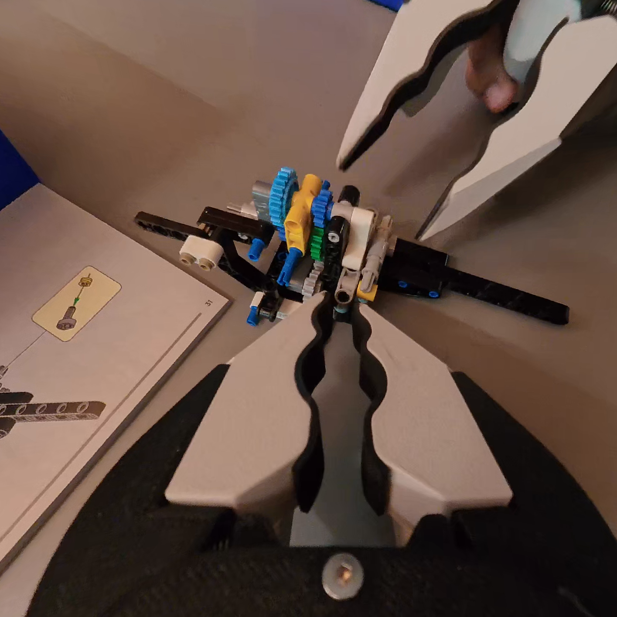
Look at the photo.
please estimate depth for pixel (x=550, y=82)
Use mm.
132
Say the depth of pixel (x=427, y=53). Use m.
0.146
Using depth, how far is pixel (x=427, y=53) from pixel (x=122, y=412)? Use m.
0.196
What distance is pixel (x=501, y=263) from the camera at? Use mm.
189
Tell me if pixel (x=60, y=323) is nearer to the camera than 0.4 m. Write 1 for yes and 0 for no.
1
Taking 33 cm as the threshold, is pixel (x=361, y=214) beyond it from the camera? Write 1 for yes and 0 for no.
0
